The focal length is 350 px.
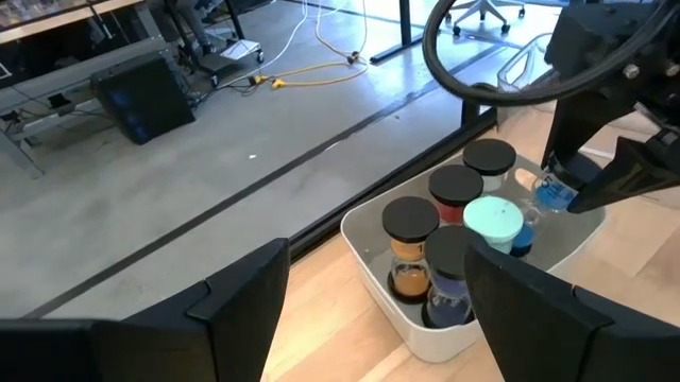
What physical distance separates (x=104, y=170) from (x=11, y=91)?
76.8cm

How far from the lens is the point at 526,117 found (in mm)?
518

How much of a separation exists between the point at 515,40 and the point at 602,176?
304.2cm

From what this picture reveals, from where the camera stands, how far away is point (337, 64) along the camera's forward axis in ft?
9.562

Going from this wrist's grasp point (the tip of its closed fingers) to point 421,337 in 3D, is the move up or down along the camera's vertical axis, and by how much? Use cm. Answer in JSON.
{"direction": "down", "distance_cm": 8.6}

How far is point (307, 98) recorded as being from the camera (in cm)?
257.2

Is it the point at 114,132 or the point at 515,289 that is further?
the point at 114,132

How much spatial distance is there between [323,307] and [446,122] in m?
1.919

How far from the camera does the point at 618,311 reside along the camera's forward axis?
0.062 m

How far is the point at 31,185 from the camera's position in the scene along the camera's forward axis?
7.501 feet

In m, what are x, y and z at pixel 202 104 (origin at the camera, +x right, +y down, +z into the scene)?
(-1.150, -0.735, 2.798)

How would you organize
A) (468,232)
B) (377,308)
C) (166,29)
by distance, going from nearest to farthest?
(468,232), (377,308), (166,29)

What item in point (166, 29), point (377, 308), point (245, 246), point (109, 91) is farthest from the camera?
point (166, 29)

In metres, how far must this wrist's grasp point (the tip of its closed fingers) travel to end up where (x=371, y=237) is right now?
0.246

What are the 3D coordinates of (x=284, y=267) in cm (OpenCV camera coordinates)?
(-1.7, 2.1, 10.0)

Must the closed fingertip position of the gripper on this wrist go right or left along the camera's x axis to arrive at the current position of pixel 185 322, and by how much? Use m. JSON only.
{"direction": "left", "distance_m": 0.036}

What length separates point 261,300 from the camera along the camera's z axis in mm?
83

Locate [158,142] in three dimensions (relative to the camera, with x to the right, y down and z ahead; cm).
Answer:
(-132.0, -37.0, 244.8)

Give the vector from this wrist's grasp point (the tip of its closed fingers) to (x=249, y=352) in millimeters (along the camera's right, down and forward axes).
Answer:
(-31, 16, -33)

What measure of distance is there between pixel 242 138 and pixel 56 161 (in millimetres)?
1421

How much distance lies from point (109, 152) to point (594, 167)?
2.889 metres

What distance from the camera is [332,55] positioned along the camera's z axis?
305.5cm

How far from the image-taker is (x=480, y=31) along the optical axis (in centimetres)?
299.1

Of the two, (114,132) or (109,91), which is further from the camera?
(114,132)

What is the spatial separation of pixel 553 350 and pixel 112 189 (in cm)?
251.1

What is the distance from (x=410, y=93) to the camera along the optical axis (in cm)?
238.5
